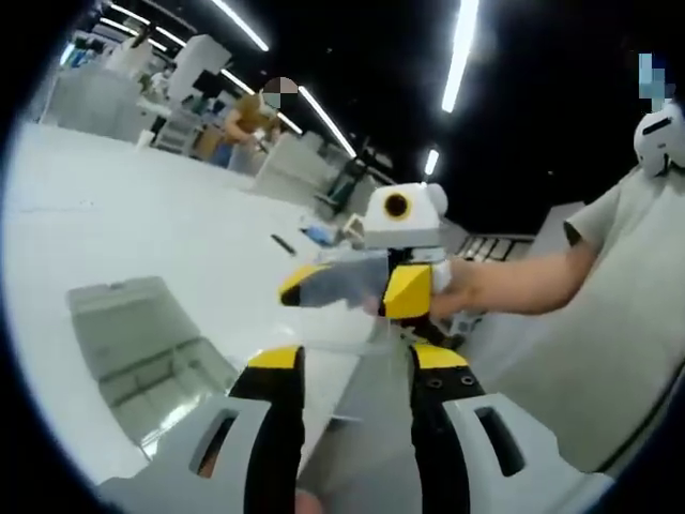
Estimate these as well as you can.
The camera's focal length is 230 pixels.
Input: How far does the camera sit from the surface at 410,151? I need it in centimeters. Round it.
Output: 441 cm.
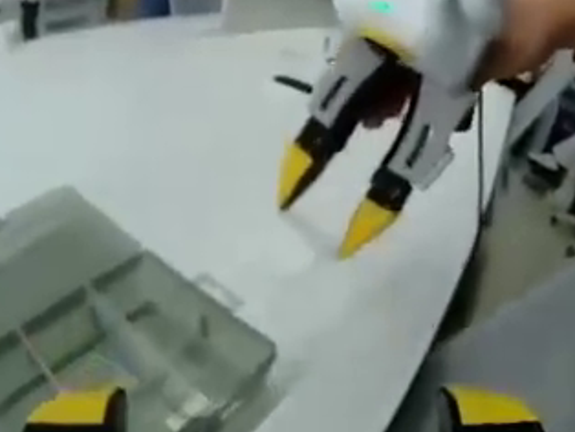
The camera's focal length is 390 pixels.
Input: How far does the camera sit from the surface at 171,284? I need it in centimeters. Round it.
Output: 24 cm.
